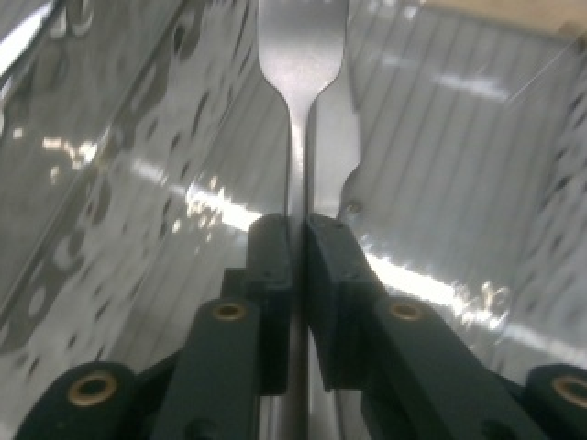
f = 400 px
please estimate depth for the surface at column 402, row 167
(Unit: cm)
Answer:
19.2
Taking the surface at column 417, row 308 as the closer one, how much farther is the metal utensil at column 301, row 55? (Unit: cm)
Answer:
2.4
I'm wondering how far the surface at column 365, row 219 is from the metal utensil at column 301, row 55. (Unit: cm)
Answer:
10.3
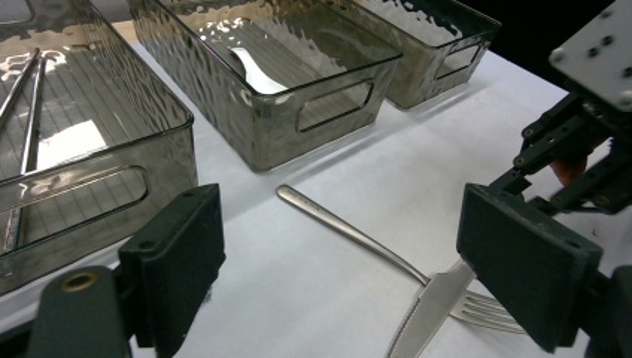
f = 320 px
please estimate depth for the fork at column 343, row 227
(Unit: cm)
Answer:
24.0
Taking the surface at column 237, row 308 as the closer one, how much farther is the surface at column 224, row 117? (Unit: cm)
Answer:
7.1
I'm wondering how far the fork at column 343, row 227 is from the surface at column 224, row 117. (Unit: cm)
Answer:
13.1
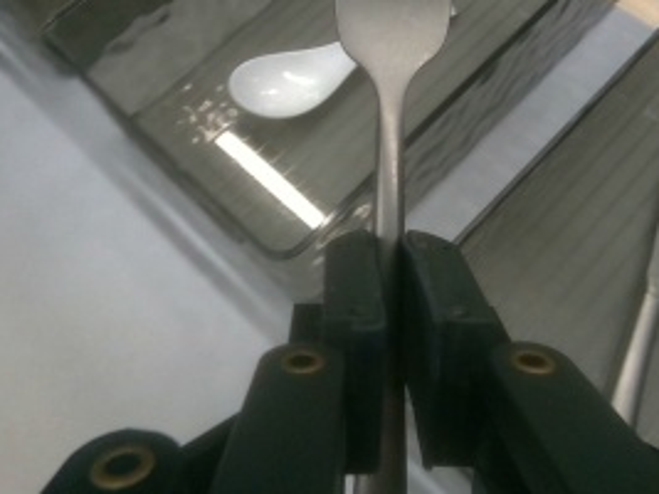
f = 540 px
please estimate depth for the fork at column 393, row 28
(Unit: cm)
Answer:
9.3
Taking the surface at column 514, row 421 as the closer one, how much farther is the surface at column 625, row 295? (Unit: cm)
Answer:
18.1
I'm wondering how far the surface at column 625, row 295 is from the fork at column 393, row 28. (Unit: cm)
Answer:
20.2
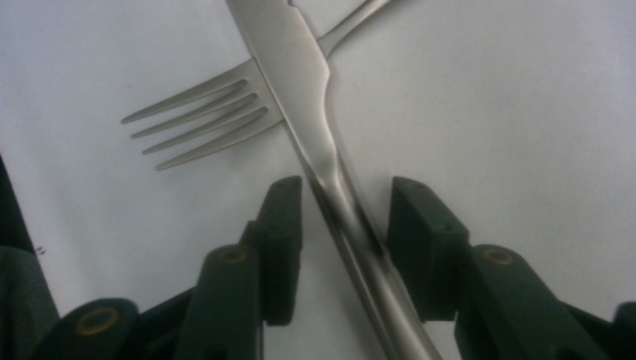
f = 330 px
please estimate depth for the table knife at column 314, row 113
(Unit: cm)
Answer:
11.3
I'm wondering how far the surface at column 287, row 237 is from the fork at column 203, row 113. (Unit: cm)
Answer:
6.6
